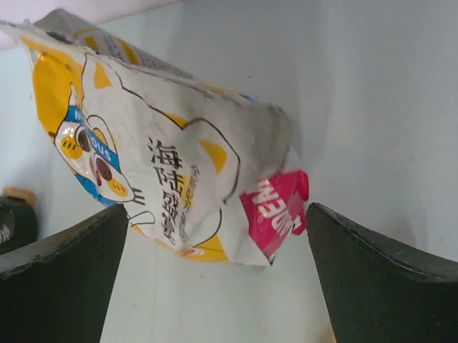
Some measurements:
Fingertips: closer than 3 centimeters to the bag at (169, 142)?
no
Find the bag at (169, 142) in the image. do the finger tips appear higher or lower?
lower
